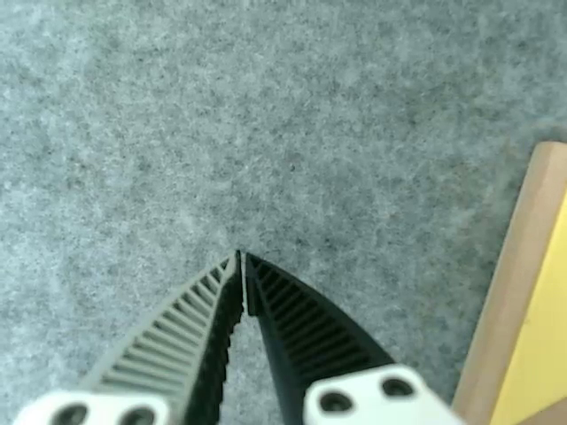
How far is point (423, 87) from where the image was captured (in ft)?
0.480

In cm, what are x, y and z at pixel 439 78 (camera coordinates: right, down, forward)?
(5.8, -4.9, 14.6)

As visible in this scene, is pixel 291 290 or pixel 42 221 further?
pixel 42 221

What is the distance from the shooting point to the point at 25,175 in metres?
0.146

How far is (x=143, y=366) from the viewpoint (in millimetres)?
85

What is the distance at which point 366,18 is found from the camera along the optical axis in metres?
0.144

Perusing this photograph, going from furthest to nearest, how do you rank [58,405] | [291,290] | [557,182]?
[557,182] → [291,290] → [58,405]

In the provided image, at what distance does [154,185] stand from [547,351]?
0.154 meters

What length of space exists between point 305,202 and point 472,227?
6.3 centimetres

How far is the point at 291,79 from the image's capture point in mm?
145

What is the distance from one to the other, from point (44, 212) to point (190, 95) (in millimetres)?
68

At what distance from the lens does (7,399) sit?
15.1 cm

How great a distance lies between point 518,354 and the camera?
0.471 ft

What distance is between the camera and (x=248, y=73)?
0.144m

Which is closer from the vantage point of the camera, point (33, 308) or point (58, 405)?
point (58, 405)

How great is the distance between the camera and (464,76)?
0.480ft

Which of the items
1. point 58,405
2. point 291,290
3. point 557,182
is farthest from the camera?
point 557,182

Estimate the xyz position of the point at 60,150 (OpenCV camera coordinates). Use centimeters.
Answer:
(-8.0, -2.3, 14.5)

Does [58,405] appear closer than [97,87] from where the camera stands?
Yes

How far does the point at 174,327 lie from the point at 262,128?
0.079 m

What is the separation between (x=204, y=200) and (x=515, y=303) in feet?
0.385

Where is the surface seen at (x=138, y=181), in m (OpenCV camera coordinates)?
(-0.052, -0.012, 0.146)

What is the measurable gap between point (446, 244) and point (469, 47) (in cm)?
7.3
